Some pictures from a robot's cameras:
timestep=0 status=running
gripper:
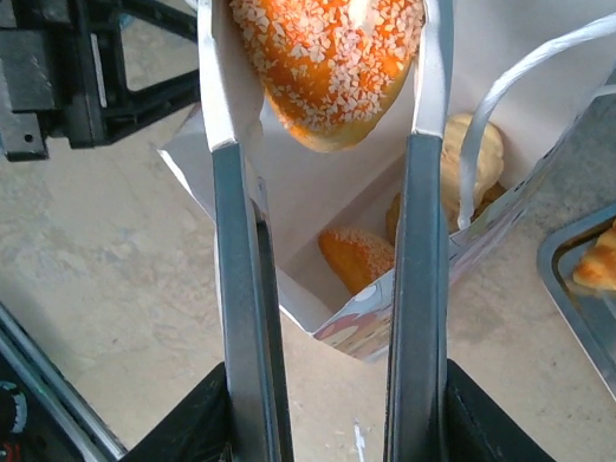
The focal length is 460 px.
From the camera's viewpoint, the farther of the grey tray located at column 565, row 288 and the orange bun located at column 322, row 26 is the grey tray.
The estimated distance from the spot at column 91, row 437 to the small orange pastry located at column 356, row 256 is 31.5 centimeters.
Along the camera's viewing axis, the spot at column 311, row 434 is 41.5 centimeters out.
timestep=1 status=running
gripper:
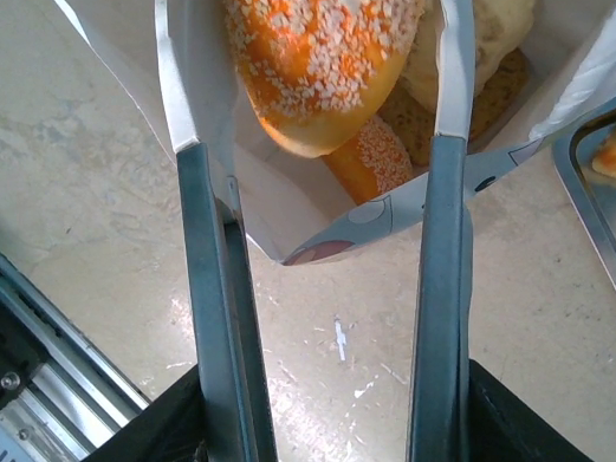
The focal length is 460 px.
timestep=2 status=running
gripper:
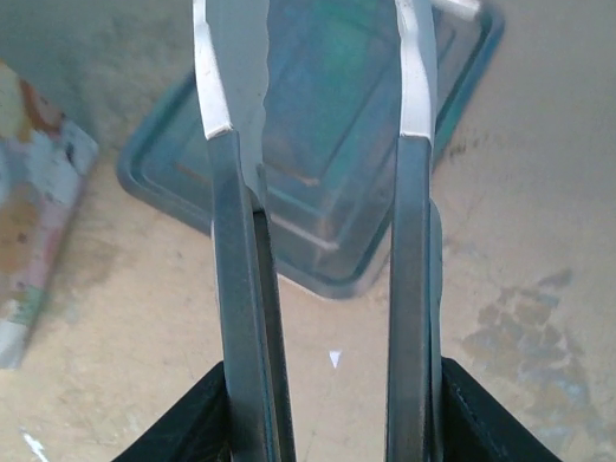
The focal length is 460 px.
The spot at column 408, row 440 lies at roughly 7.6 centimeters from the camera.
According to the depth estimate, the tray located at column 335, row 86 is 45.1 centimeters from the camera.
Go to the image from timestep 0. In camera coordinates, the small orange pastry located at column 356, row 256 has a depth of 41.2 centimeters.
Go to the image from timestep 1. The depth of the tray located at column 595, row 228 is 34.4 centimeters.
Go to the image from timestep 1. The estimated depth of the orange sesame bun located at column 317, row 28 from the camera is 11.8 centimeters.
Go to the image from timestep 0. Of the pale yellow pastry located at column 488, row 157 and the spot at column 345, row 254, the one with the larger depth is the spot at column 345, row 254.
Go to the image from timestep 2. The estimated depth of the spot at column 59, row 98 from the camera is 46.5 centimeters.
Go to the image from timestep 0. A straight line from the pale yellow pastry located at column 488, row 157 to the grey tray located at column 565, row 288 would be 16.4 centimeters long.
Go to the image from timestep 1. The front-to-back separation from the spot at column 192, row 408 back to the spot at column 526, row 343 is 27.5 centimeters.
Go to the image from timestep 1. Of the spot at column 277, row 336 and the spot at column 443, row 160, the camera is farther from the spot at column 277, row 336.
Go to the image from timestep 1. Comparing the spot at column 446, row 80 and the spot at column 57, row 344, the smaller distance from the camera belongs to the spot at column 446, row 80.
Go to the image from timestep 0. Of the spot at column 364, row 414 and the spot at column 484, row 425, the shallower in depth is the spot at column 484, row 425.
